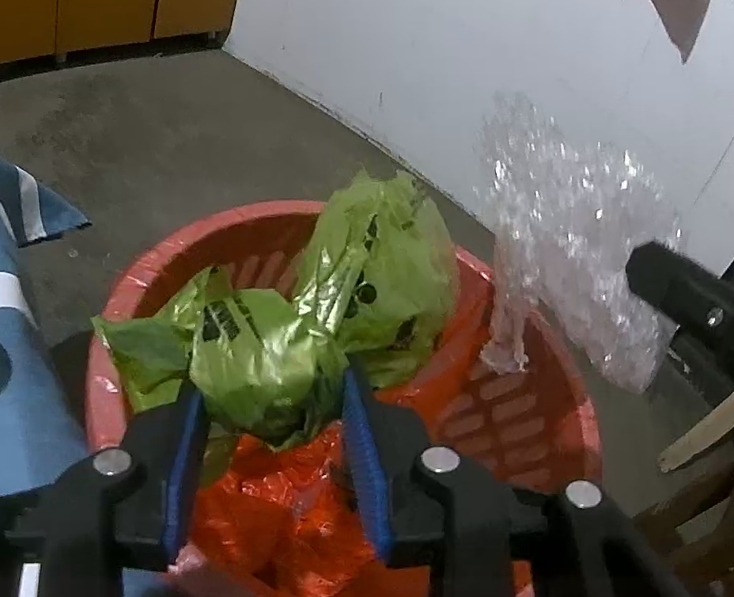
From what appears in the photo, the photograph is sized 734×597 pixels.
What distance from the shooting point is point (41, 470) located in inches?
5.52

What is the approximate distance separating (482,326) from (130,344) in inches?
10.69

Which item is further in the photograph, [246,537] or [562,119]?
[562,119]

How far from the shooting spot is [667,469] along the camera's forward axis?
3.180ft

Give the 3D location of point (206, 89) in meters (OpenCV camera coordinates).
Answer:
(-0.535, -0.716, 1.488)

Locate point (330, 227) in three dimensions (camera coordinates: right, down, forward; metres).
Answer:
(-0.010, -0.020, 0.135)

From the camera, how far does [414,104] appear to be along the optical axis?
140.0 cm

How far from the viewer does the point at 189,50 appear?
1.688 meters

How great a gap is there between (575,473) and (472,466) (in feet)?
0.668

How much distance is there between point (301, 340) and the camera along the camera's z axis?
0.106m

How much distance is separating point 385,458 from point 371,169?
1.419 meters

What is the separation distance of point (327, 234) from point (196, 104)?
148.1cm

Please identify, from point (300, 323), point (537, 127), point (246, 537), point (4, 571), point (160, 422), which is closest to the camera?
point (4, 571)

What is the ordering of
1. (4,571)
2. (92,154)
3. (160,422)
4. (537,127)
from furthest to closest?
(92,154) > (537,127) > (160,422) > (4,571)

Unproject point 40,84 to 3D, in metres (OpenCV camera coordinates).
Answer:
(-1.028, -0.683, 1.191)

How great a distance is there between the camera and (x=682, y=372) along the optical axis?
4.200 feet

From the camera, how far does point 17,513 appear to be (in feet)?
0.196

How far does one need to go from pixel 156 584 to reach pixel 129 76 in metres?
1.685

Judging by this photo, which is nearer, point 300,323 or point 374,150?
point 300,323

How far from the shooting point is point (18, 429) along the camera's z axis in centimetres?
14.5

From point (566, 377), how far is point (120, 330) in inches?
10.28

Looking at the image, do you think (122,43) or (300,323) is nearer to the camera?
(300,323)

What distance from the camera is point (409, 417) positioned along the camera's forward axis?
0.098 metres
